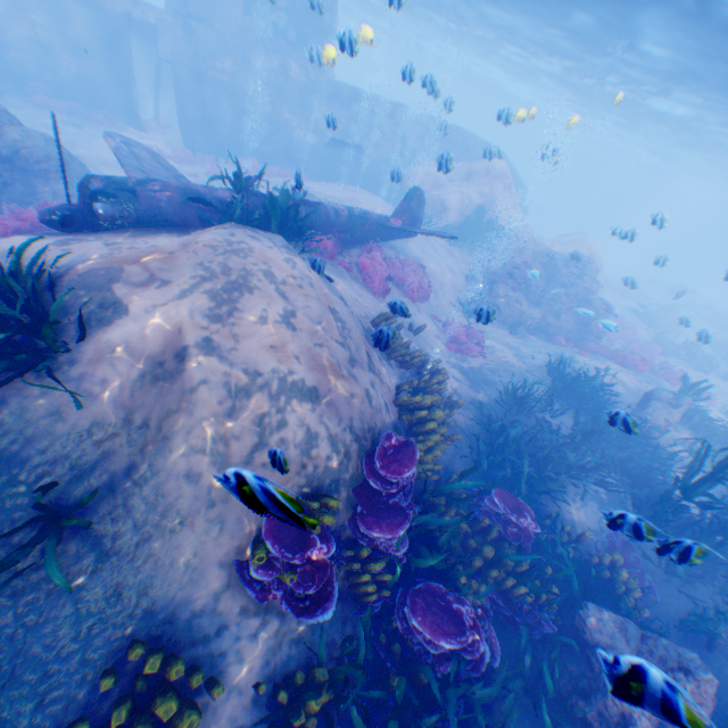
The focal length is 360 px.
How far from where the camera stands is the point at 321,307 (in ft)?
19.9

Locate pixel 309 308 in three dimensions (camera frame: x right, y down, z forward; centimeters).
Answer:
(-87, -89, 586)

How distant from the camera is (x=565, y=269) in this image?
68.9 feet

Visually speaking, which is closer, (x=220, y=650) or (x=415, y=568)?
(x=220, y=650)

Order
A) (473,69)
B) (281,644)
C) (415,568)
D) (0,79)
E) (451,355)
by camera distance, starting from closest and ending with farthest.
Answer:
1. (281,644)
2. (415,568)
3. (451,355)
4. (0,79)
5. (473,69)

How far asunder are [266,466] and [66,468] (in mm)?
2276

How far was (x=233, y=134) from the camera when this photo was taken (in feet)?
76.3

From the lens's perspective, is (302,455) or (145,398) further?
(302,455)

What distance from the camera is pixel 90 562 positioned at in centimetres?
410

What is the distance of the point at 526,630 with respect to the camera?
6.11 meters

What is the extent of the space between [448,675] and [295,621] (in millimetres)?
2245

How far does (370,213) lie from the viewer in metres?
12.0

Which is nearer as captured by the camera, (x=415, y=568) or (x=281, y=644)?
(x=281, y=644)

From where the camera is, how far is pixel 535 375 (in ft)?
44.3

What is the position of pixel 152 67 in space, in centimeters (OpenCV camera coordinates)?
(-1523, -2138, 2627)

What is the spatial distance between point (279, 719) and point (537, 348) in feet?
50.0

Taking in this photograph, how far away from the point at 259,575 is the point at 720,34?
78.5 ft

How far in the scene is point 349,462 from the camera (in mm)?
5684

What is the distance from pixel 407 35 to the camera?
40.0 meters

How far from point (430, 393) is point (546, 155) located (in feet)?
26.0

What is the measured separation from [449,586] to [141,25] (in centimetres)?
3066

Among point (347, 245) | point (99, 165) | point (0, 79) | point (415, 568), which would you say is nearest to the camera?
point (415, 568)

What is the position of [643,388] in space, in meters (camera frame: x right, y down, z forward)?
(11.04, 0.97, 14.39)
